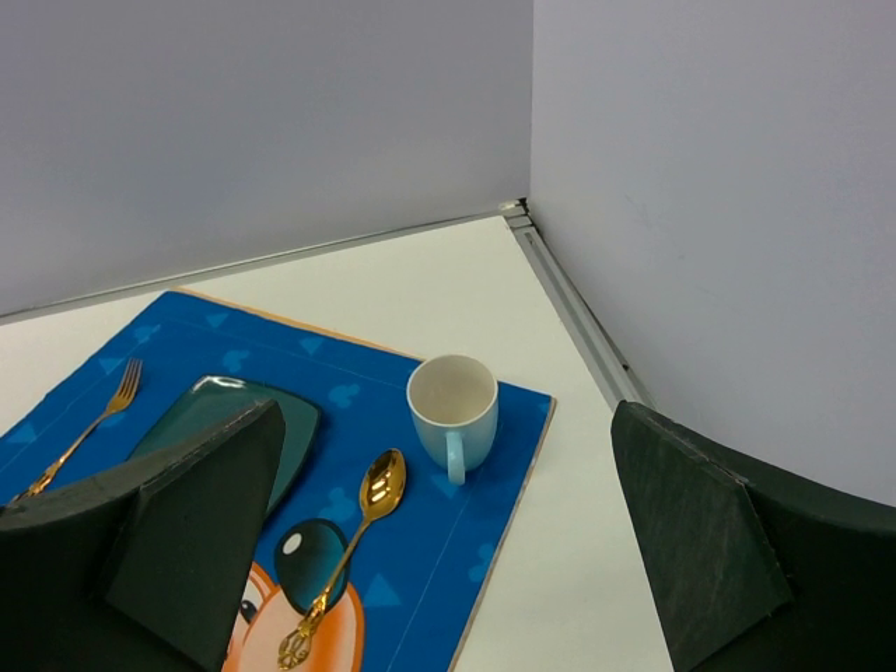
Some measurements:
### Suppose the image is mirrored so that its top and bottom trade places. Is the dark green square plate seen at <216, 398> then on the left or right side? Answer in JSON.
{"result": "left"}

### To drag the dark green square plate seen at <216, 398> toward the centre of the photo, which way should it be pulled, left or right? Answer in JSON.
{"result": "right"}

